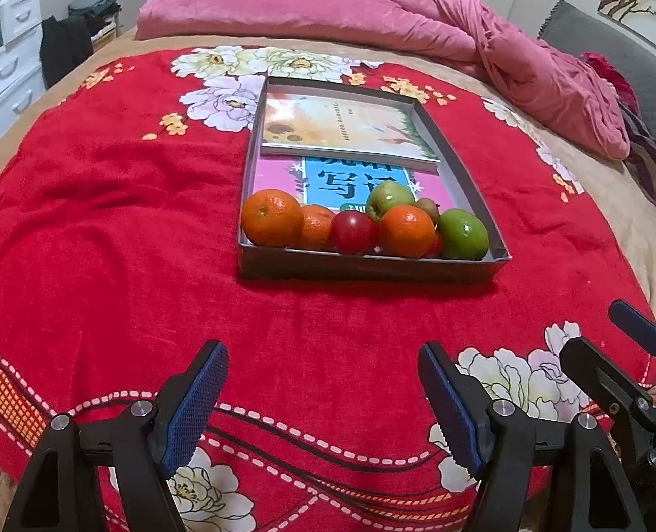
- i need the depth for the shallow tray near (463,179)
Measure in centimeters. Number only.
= 31.2
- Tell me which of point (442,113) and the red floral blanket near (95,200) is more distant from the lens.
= point (442,113)
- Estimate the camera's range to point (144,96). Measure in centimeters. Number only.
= 33.0
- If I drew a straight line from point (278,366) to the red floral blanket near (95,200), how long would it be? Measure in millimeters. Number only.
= 241
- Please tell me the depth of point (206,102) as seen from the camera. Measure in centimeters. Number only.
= 33.6
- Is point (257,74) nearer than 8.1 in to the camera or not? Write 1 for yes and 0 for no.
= 0
